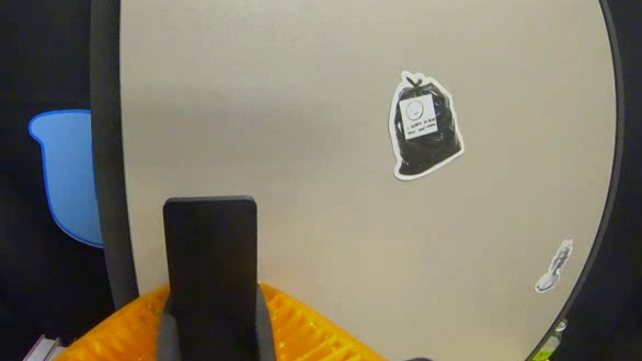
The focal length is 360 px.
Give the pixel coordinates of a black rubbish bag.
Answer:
(425, 125)

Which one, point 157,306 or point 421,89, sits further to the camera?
point 421,89

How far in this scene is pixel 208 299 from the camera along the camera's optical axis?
0.380ft

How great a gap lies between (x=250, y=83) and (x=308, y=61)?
0.027 metres

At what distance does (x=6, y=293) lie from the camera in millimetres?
489

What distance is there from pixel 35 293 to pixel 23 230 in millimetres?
157

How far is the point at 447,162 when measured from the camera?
0.178 m

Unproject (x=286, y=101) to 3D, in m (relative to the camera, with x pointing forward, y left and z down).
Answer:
(0.145, 0.014, -0.037)

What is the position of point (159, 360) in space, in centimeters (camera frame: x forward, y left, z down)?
(8.7, 4.3, 6.4)

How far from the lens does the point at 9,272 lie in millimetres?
488

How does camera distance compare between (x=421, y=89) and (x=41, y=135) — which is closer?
(x=421, y=89)

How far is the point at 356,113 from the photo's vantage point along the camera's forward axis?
0.511 feet

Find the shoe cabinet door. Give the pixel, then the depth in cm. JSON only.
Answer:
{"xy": [342, 61], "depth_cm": 14.9}

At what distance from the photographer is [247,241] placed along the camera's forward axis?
11.7 centimetres

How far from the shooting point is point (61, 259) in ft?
1.720

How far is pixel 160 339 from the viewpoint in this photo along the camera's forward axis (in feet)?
0.323

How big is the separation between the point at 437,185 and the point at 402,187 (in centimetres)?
2.2

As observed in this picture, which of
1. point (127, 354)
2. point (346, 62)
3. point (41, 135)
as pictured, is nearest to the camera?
point (127, 354)

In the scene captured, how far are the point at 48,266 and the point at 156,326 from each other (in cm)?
61.6
